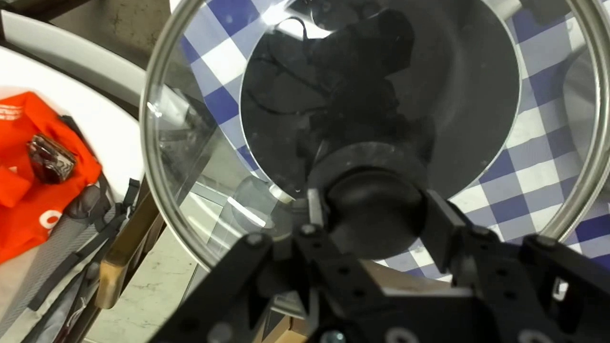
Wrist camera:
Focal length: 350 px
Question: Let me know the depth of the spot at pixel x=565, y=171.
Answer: The camera is 42.9 centimeters from the spot at pixel x=565, y=171.

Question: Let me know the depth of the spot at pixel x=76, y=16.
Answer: The camera is 108.1 centimeters from the spot at pixel x=76, y=16.

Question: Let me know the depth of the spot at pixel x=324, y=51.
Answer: The camera is 18.1 centimeters from the spot at pixel x=324, y=51.

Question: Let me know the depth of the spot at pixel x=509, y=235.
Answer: The camera is 50.7 centimeters from the spot at pixel x=509, y=235.

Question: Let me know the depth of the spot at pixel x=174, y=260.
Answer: The camera is 171.1 centimeters from the spot at pixel x=174, y=260.

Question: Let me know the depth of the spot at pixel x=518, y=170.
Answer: The camera is 44.1 centimeters from the spot at pixel x=518, y=170.

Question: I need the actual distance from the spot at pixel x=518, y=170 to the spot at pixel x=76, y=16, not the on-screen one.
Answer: About 126.1 centimeters, straight-line.

